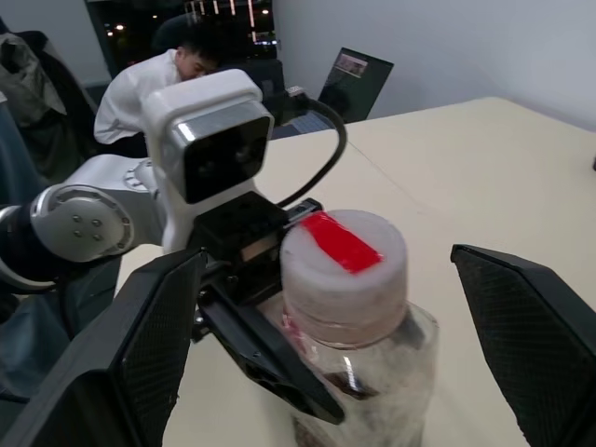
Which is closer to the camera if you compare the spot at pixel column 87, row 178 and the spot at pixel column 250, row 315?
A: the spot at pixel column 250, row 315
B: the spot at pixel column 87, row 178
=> A: the spot at pixel column 250, row 315
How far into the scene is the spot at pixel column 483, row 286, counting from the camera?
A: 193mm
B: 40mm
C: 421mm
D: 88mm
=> D: 88mm
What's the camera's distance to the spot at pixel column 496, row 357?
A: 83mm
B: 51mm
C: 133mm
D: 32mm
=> A: 83mm
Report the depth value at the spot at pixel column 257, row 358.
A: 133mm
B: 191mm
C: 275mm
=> A: 133mm
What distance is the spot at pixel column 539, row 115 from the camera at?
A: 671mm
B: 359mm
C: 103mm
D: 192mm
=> A: 671mm
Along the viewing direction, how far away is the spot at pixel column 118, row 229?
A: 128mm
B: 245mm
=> B: 245mm
